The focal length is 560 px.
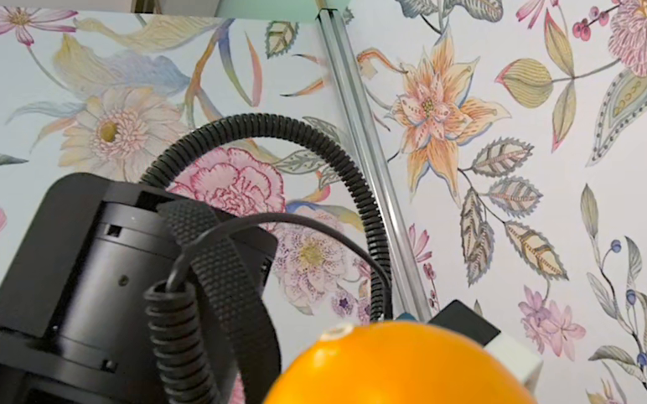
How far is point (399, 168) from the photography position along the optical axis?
0.803 m

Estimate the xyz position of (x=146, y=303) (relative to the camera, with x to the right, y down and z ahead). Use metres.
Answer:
(-0.043, 0.025, 0.156)

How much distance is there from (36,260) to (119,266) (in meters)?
0.026

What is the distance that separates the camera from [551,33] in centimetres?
53.6

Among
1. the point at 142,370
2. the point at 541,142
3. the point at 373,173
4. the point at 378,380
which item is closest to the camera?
the point at 378,380

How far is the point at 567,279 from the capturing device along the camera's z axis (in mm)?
540

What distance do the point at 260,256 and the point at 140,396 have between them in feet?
0.160

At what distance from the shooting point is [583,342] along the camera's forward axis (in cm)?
53.0

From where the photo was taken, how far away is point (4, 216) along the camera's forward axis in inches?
27.81

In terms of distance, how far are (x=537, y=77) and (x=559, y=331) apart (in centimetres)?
25.2

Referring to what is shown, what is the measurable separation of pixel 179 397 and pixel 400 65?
2.195 ft

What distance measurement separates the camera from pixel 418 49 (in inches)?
28.99

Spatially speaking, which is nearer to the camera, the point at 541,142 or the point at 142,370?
the point at 142,370

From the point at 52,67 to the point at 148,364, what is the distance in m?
0.694

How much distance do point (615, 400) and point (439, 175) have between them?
33.6cm

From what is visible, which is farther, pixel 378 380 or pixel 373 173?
pixel 373 173

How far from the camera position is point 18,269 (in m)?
0.174

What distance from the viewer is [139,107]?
2.588ft

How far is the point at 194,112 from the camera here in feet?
2.652

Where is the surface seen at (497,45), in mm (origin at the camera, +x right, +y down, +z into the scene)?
(195, -161, 606)

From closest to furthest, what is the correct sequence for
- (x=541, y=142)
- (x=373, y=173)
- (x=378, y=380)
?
(x=378, y=380), (x=541, y=142), (x=373, y=173)

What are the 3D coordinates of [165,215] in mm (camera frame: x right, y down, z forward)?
(-40, 4, 164)

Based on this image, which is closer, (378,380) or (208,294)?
(378,380)
